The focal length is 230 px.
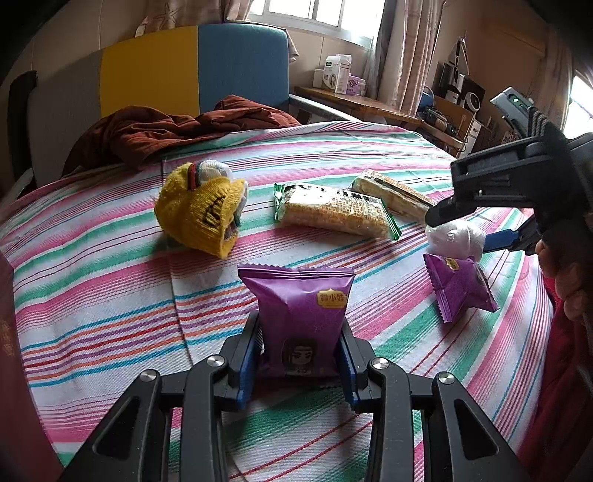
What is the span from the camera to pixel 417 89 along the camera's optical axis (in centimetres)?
106.4

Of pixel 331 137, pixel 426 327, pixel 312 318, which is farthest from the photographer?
pixel 331 137

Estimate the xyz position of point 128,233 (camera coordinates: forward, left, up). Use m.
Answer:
(0.155, 0.141, 0.023)

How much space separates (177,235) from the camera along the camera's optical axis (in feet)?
0.453

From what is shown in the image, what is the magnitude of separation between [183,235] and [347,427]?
5.77 inches

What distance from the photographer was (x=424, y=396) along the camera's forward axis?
61 mm

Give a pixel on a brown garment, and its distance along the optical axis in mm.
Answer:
(166,129), 238 mm

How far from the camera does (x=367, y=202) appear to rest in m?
0.192

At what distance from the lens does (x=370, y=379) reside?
0.238ft

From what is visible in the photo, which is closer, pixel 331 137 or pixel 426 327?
pixel 426 327

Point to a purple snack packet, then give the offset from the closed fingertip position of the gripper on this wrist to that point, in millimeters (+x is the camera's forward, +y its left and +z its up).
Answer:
(300, 311), offset (-40, -2, 14)

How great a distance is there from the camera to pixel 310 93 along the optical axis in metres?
0.911

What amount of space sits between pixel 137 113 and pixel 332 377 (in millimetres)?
366

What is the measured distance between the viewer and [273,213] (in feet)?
0.640

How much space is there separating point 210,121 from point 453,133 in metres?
1.704

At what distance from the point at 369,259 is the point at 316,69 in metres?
1.344

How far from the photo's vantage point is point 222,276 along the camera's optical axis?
0.141 metres

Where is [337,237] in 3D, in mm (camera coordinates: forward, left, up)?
(184, -34, 18)

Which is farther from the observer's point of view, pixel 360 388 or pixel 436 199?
pixel 436 199

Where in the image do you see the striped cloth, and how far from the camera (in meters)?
[111, 277], 0.123 meters
